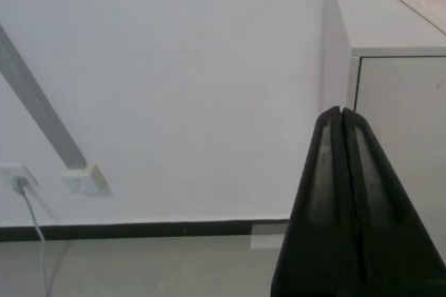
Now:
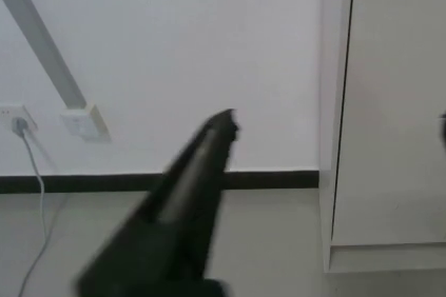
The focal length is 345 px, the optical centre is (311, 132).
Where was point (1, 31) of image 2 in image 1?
[1, 102]
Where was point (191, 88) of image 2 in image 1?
[191, 150]
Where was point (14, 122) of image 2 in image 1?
[14, 181]
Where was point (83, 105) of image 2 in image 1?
[84, 166]
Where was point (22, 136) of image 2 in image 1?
[23, 193]
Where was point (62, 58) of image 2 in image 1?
[62, 124]
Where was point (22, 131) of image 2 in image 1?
[23, 188]
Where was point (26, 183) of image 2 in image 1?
[25, 233]
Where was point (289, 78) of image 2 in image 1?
[288, 140]
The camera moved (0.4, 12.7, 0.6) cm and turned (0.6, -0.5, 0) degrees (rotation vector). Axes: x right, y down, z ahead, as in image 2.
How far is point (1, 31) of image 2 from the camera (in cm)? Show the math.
In image 1: (1, 102)
Lens distortion: small
Without the rotation = (1, 102) rotated by (-0.6, 0.5, 0) degrees = (7, 106)
Shift in y = 106 - 31 = 75 px
Pixels from centre = 106 - 132 = -26 px
Depth = (focal length * move down - pixels from centre * move ahead) / shift = (345 * 12.7 - (-26) * 0.6) / 75 = (4381.5 - (-15.6)) / 75 = 4397.1 / 75 = 58.6 cm
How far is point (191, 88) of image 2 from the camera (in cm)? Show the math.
In image 1: (191, 150)
Lens distortion: small
Without the rotation = (191, 150) rotated by (-0.6, 0.5, 0) degrees = (194, 154)
Shift in y = 154 - 88 = 66 px
Pixels from centre = 154 - 132 = 22 px
Depth = (focal length * move down - pixels from centre * move ahead) / shift = (345 * 12.7 - 22 * 0.6) / 66 = (4381.5 - 13.2) / 66 = 4368.3 / 66 = 66.2 cm
